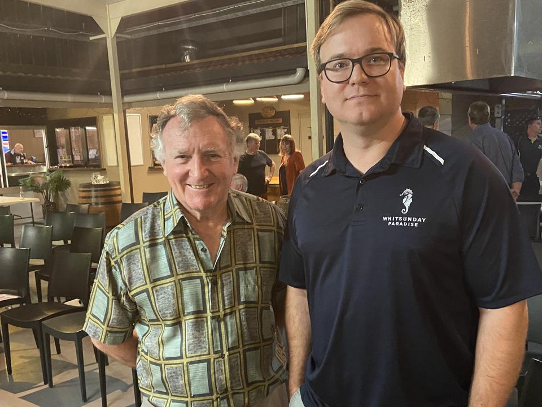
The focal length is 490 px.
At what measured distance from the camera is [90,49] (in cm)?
955

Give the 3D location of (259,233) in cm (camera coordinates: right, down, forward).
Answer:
(-3, 9, 152)

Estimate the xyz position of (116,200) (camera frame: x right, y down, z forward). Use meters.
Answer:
(-2.53, -0.05, 8.12)

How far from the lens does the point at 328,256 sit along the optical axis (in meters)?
1.22

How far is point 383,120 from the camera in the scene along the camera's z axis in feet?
3.83

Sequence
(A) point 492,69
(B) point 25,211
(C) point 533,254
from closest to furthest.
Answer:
(C) point 533,254 < (A) point 492,69 < (B) point 25,211

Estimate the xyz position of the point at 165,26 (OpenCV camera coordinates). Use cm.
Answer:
(-182, -305, 852)

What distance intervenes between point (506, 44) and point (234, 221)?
1507 mm

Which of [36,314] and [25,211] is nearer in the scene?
[36,314]

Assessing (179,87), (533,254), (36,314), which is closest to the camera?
(533,254)

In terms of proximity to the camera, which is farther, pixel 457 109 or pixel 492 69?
pixel 457 109

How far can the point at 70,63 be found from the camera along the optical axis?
9492 mm

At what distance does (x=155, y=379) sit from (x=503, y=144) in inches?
169

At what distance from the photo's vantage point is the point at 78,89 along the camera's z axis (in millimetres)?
8433

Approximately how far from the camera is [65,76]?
8.53m

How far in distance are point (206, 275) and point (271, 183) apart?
799cm

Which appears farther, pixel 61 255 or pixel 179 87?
pixel 179 87

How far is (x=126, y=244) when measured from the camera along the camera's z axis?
141 centimetres

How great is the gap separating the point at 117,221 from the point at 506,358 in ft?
25.4

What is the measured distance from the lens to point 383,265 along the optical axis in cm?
112

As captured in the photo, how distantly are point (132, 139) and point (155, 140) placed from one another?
9.96 meters

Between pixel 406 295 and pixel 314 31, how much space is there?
4300mm

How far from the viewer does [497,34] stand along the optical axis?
6.92 ft
